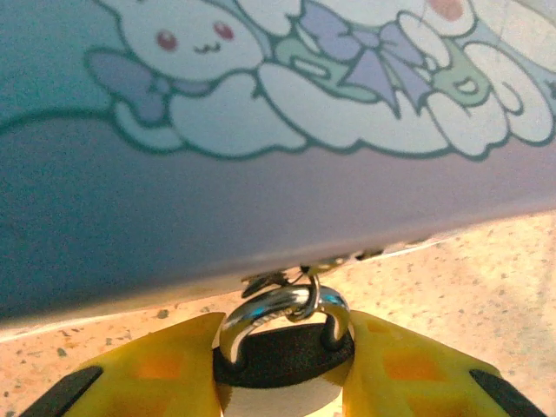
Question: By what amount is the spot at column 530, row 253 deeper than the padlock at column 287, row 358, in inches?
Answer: 6.0 inches.

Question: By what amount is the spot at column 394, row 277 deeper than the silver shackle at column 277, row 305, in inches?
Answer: 3.8 inches.

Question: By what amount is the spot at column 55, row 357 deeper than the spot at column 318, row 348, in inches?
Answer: 1.1 inches.

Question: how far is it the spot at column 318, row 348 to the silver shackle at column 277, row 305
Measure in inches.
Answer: 0.5 inches.

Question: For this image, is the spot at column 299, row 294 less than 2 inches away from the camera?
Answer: Nope.

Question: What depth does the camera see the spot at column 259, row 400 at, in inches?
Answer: 2.9 inches.

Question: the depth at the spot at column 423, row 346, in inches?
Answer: 2.8 inches.

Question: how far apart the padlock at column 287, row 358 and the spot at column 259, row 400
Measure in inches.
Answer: 0.4 inches.

